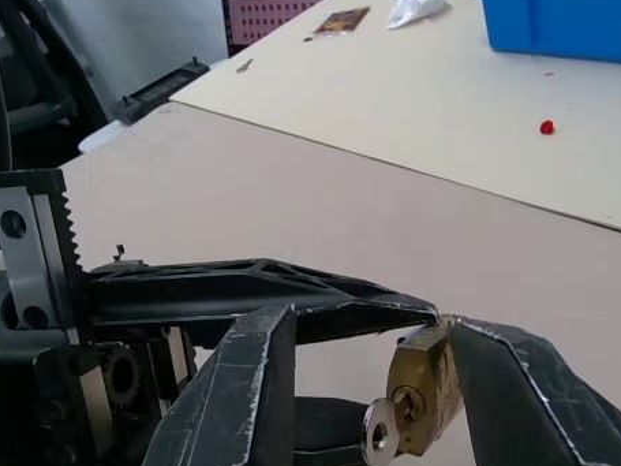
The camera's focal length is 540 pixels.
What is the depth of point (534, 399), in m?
0.07
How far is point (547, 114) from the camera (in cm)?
37.0
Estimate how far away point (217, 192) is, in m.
0.43
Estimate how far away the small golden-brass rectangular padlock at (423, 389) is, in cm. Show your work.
Physical size ~ 2.7 cm
Endpoints: (415, 331), (431, 444)
Size in the image = sqrt((431 - 415)**2 + (444 - 331)**2) = 114 px
Depth = focal length * physical size / size in the image = 540 * 2.7 / 114 = 12.8 cm
